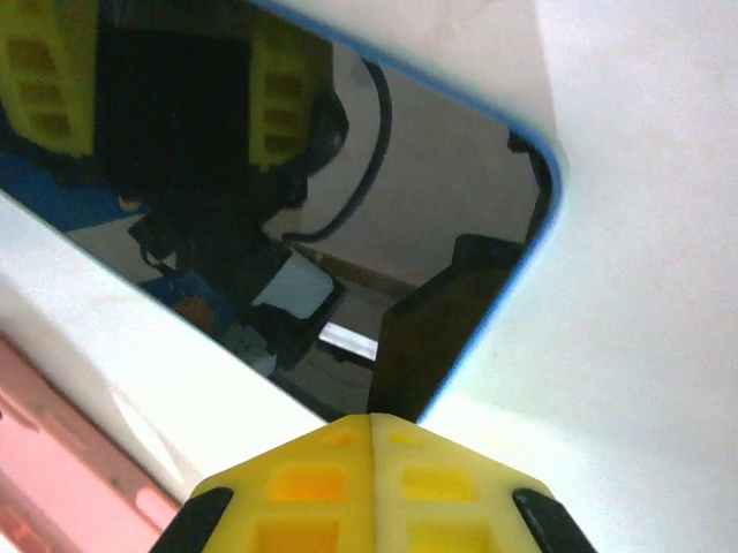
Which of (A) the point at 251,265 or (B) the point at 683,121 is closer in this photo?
(B) the point at 683,121

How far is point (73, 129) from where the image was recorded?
118mm

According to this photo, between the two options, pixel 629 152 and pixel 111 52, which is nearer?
pixel 629 152

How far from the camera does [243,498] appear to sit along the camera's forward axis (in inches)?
2.43

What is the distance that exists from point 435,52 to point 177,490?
0.482 feet

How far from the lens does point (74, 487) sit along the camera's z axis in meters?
0.154

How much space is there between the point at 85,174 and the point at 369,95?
83 millimetres

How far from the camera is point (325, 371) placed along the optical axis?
0.110m

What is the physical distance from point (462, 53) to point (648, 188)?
0.042 metres

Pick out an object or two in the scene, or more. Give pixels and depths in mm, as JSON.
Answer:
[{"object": "phone", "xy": [381, 173], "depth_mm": 95}]

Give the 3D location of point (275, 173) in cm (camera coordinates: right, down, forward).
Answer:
(-2.1, -2.3, 10.3)

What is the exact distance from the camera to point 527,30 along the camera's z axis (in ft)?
0.261

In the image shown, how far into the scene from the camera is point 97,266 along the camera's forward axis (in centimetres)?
13.0

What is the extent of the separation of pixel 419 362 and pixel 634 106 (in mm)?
63

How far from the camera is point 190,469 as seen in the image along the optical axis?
0.461 ft

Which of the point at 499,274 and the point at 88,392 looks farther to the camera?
the point at 88,392

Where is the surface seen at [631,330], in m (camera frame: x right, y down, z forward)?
(0.051, 0.010, 0.087)

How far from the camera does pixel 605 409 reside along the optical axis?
93mm
